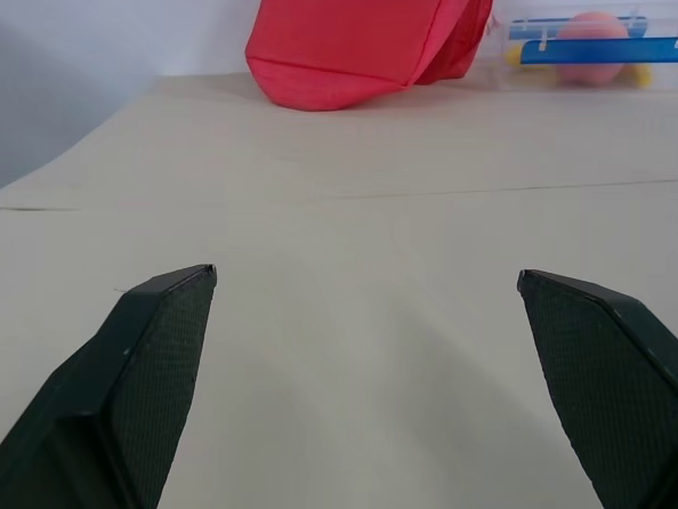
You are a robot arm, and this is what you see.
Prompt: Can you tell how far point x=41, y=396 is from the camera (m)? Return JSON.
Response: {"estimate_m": 0.058}

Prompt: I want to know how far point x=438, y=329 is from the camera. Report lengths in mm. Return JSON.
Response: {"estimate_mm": 166}

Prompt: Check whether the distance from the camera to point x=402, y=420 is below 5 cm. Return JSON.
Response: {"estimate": false}

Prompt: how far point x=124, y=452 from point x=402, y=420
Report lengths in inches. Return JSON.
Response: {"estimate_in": 3.6}

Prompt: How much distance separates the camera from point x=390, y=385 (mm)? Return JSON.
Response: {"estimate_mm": 146}

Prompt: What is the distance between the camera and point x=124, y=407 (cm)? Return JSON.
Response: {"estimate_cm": 6.0}

